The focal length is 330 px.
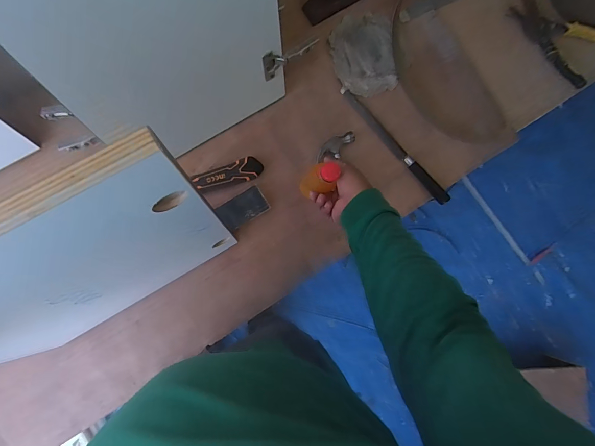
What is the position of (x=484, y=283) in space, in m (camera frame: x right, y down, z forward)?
(0.753, 0.248, 1.360)

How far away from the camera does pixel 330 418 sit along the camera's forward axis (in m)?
0.243

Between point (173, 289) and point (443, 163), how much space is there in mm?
621

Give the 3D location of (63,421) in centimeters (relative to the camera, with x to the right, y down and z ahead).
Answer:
(-45.8, 38.7, 61.4)

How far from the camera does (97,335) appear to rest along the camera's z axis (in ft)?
2.025

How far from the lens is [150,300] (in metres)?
0.640

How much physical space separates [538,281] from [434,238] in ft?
1.490

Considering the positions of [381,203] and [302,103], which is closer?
[381,203]

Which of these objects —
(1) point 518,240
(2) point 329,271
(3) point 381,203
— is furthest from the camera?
(1) point 518,240

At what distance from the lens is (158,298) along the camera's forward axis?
64.3 centimetres

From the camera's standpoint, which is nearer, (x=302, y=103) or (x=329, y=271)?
(x=302, y=103)

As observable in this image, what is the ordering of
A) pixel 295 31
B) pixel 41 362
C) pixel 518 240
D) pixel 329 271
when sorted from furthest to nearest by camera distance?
pixel 518 240
pixel 329 271
pixel 295 31
pixel 41 362

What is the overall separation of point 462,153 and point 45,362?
3.054ft

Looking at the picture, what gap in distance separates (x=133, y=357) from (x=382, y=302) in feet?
1.697

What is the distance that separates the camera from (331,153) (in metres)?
0.694

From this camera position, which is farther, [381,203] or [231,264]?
[231,264]

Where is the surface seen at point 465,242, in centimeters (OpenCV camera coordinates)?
(68.8, 8.0, 138.4)

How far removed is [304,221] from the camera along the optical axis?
690 millimetres

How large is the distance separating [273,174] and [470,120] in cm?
44.1

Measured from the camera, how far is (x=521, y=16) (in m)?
0.799

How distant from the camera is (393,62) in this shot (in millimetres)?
735

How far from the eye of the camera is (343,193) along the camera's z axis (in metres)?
0.540

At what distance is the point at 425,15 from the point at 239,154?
0.526m
